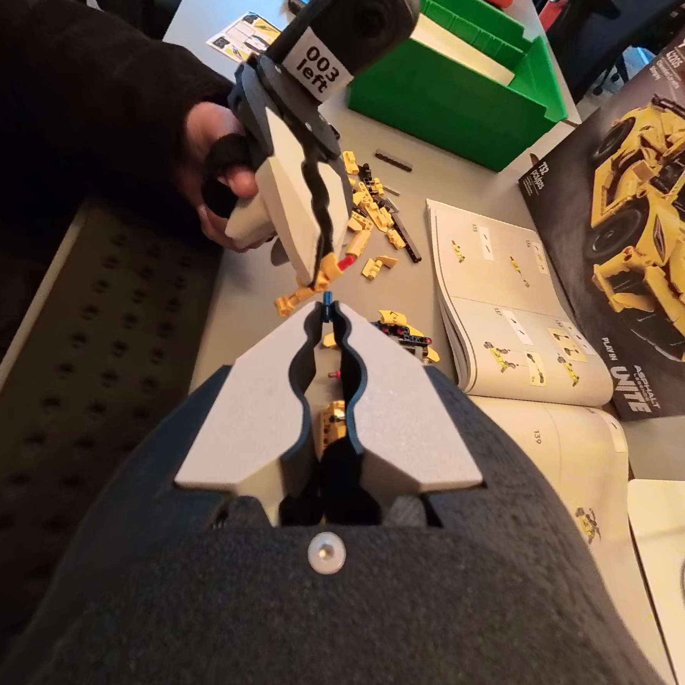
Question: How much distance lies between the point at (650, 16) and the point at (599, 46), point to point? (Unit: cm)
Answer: About 11.5 centimeters.

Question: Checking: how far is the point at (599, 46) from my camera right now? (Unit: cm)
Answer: About 80.3 centimeters.

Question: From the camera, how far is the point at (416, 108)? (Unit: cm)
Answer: About 42.2 centimeters.

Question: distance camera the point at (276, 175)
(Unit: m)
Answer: About 0.149 meters.

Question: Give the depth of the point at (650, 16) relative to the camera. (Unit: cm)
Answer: About 77.9 centimeters.

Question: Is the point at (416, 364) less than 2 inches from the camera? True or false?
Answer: False.

